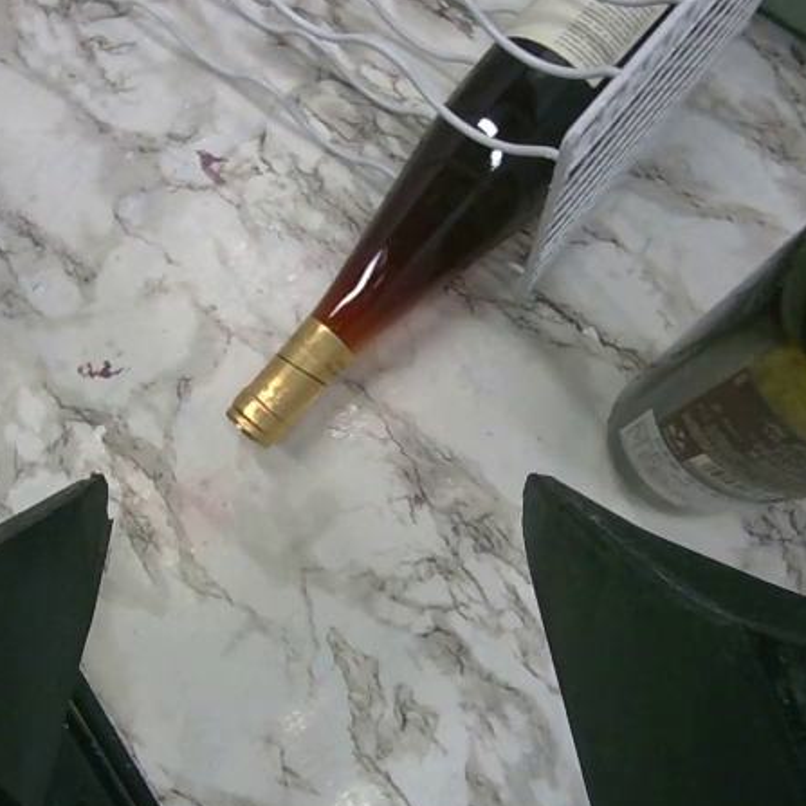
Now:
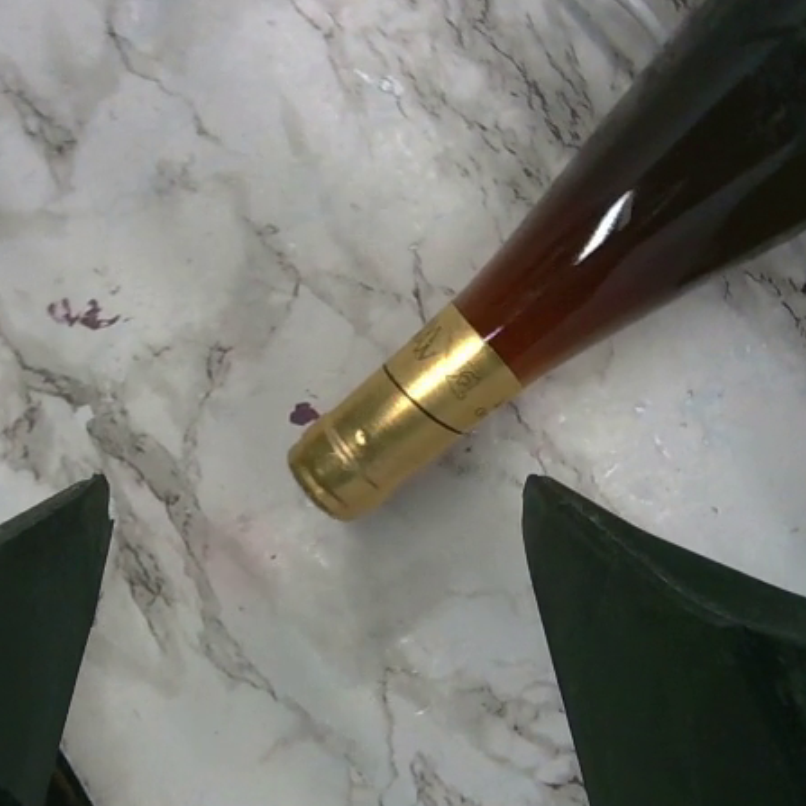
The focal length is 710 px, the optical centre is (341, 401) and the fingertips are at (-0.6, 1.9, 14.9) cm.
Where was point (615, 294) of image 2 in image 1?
[395, 293]
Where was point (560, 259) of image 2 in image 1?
[360, 278]
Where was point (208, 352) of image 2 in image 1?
[177, 382]
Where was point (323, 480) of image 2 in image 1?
[249, 418]
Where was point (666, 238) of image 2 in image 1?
[414, 261]
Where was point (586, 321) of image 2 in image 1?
[382, 309]
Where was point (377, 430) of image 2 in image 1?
[276, 385]
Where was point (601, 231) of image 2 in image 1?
[378, 262]
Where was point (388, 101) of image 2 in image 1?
[273, 235]
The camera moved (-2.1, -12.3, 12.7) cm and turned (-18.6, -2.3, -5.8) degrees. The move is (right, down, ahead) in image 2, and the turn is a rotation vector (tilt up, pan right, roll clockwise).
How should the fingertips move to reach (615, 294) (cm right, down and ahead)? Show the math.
Same point in image 1: (395, 293)
Lens distortion: small
Without the rotation = (395, 293) rotated by (18.6, 2.3, 5.8) degrees = (456, 43)
Shift in y = 43 - 294 = -251 px
Pixels from centre = 43 - 401 = -358 px
Depth = (focal length * move down - pixels from centre * move ahead) / shift = (710 * (-12.3) - (-358) * 12.7) / (-251) = (-8733 - (-4546.6)) / (-251) = -4186.4 / (-251) = 16.7 cm
Right of the camera = (x - centre x) * depth / focal length = (615 - 341) * 16.7 / 710 = 6.4 cm
Down from the camera = (y - centre y) * depth / focal length = (294 - 401) * 16.7 / 710 = -2.5 cm
Offset = (right, down, depth) - fingertips = (6.4, -2.5, 16.7) - (-0.6, 1.9, 14.9) = (7.0, -4.4, 1.8) cm
Between the fingers? no
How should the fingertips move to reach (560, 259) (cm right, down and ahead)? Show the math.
Same point in image 1: (360, 278)
Lens distortion: small
Without the rotation = (360, 278) rotated by (18.6, 2.3, 5.8) degrees = (419, 21)
Shift in y = 21 - 259 = -238 px
Pixels from centre = 21 - 401 = -380 px
Depth = (focal length * move down - pixels from centre * move ahead) / shift = (710 * (-12.3) - (-380) * 12.7) / (-238) = (-8733 - (-4826)) / (-238) = -3907 / (-238) = 16.4 cm
Right of the camera = (x - centre x) * depth / focal length = (560 - 341) * 16.4 / 710 = 5.1 cm
Down from the camera = (y - centre y) * depth / focal length = (259 - 401) * 16.4 / 710 = -3.3 cm
Offset = (right, down, depth) - fingertips = (5.1, -3.3, 16.4) - (-0.6, 1.9, 14.9) = (5.7, -5.2, 1.5) cm
Between the fingers? no
